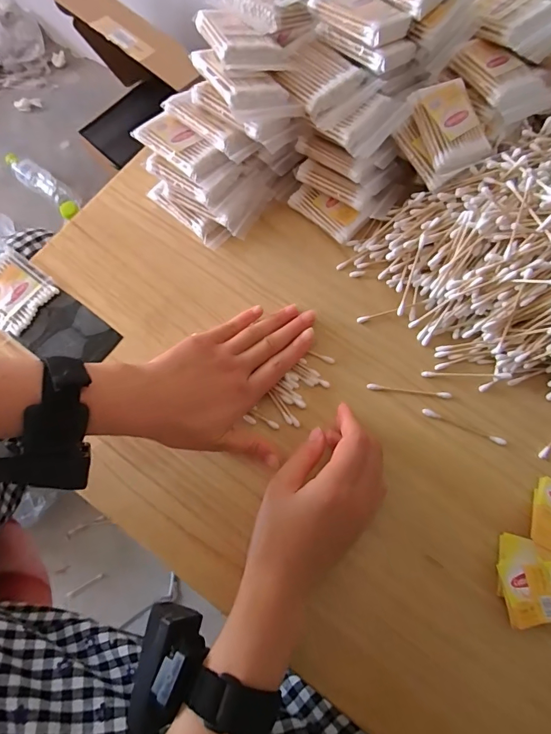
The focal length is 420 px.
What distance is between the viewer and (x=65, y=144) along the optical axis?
113.9 cm

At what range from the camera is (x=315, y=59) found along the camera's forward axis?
366mm

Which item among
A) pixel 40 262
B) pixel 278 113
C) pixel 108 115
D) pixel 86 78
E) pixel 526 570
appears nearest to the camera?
pixel 526 570

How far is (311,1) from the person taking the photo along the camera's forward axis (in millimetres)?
346

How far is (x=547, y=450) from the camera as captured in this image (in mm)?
351

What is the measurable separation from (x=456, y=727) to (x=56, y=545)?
0.788 metres

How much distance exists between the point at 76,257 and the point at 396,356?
12.72 inches

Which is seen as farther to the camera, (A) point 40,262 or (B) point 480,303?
(A) point 40,262

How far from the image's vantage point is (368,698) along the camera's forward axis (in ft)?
1.011

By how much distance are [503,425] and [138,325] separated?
33.6 cm

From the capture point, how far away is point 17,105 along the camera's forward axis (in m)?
1.147

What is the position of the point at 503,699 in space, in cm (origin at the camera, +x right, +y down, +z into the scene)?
(16.8, 24.5, 31.0)

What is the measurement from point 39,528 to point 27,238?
2.065ft

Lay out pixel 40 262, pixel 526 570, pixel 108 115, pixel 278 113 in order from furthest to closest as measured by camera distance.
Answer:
1. pixel 108 115
2. pixel 40 262
3. pixel 278 113
4. pixel 526 570

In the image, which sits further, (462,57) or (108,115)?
(108,115)

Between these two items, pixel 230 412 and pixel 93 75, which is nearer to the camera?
pixel 230 412

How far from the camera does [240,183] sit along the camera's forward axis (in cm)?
39.3

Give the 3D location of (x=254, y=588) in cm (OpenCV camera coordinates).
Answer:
(-1.4, 14.8, 28.1)

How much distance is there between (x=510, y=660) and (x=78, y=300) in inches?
18.43

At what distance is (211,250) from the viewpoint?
41.2 cm

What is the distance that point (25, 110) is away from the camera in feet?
3.781

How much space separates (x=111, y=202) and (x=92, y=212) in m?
0.021

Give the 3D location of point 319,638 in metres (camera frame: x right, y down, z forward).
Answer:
(0.033, 0.204, 0.316)
